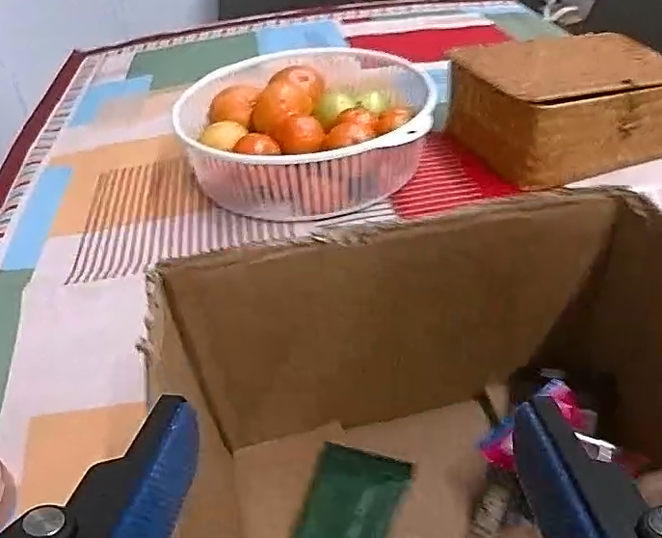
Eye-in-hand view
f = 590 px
the cardboard box at (411, 294) z-depth (centimetres) = 28.1
closest to lens, the spot at pixel (357, 44) or the green packet at (349, 511) = green packet at (349, 511)
the spot at pixel (643, 198) range from camera (centimetres) = 25.8
the spot at pixel (69, 432) range from camera (centimetres) = 36.4
the spot at pixel (532, 379) z-depth (centimetres) = 34.2
depth reading for the spot at pixel (444, 127) (centimetres) = 63.8
measured depth of the spot at pixel (140, 202) (centimetres) = 57.4
the spot at pixel (336, 148) depth value (centimetres) = 49.3
